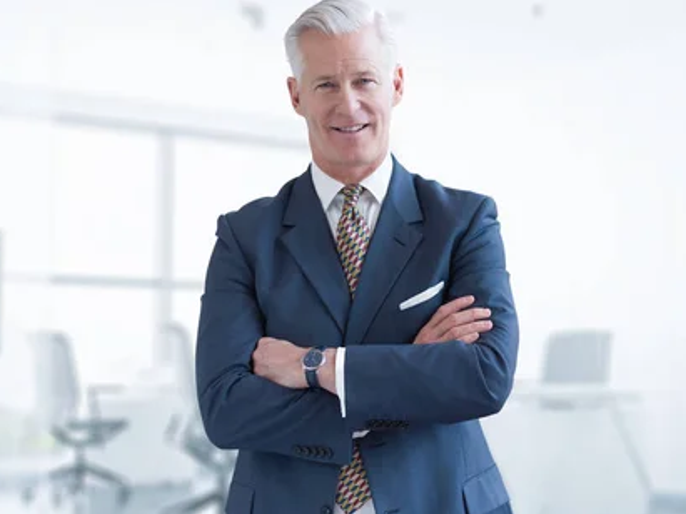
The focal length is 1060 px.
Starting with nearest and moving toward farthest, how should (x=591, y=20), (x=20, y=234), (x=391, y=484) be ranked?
(x=391, y=484)
(x=20, y=234)
(x=591, y=20)

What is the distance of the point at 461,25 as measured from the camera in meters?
5.96

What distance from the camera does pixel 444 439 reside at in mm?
1416

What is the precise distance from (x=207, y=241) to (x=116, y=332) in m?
0.79

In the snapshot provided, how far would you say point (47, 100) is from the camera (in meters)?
5.22

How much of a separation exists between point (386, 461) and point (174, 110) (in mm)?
4925

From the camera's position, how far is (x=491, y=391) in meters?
1.39

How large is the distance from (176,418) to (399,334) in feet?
15.5

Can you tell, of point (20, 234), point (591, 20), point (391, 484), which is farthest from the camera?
point (591, 20)

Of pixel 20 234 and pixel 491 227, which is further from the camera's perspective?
pixel 20 234

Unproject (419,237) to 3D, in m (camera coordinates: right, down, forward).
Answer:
(0.10, -0.03, 1.45)

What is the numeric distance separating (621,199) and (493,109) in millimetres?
997

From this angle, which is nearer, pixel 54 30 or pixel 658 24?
pixel 54 30

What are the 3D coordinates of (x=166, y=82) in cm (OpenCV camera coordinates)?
(-99, -98, 599)

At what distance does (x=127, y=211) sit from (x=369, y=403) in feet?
16.0

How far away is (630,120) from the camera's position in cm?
630

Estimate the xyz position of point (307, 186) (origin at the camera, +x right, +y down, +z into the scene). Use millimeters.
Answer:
(-50, -101, 1512)

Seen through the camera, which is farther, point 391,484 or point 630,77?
point 630,77

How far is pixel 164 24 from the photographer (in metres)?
5.82

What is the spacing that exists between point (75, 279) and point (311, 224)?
14.7ft

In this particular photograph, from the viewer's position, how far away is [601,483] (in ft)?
18.4

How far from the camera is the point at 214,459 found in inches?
221

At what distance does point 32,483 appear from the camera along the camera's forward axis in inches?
200
